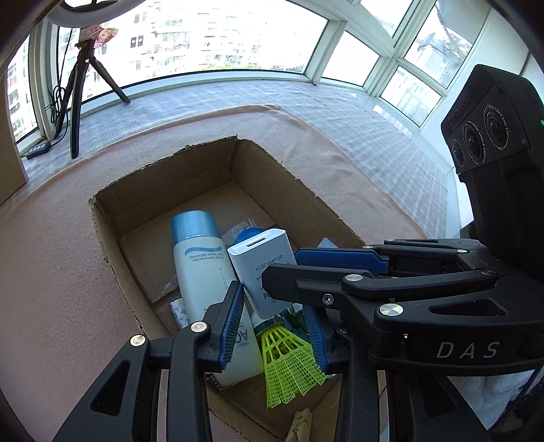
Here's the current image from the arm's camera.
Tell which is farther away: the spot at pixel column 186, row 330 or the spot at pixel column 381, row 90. spot at pixel column 381, row 90
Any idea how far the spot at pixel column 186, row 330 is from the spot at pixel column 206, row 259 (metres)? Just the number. 0.082
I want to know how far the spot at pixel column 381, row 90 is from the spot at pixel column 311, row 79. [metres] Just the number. 0.793
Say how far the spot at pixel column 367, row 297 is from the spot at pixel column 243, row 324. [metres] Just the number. 0.103
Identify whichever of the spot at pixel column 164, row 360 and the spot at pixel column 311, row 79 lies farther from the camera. spot at pixel column 311, row 79
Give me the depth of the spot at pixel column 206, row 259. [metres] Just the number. 0.153
